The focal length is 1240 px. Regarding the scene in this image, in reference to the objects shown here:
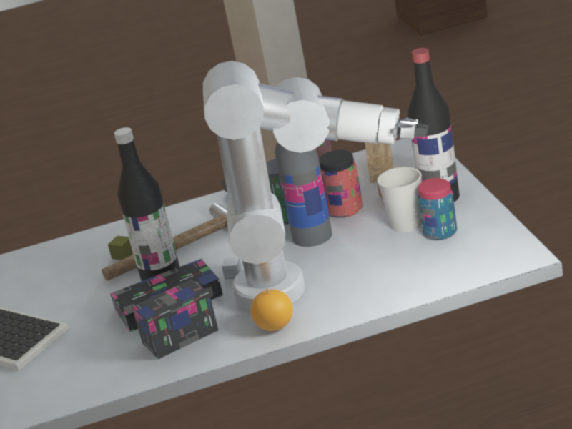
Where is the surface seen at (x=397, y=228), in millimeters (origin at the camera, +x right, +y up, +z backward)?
(205, -26, -2282)

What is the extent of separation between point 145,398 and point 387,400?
1.222 m

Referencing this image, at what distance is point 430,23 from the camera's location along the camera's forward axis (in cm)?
519.4

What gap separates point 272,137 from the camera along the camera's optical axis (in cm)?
376.2

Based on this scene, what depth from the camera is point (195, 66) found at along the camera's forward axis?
5356mm

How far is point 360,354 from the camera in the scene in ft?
10.819

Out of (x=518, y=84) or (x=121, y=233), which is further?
(x=518, y=84)

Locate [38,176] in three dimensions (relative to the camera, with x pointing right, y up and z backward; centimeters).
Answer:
(-92.4, 14.0, -464.8)

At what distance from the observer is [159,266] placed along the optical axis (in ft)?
7.357

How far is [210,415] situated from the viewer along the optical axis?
3179 millimetres

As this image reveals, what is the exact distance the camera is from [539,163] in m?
4.046

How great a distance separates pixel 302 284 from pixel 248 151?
281mm

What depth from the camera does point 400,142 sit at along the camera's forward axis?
261.0 centimetres

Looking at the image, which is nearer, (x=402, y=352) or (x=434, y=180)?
(x=434, y=180)

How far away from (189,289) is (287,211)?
0.950ft

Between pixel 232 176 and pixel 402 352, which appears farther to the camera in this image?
pixel 402 352

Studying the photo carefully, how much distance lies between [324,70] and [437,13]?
1.806 ft
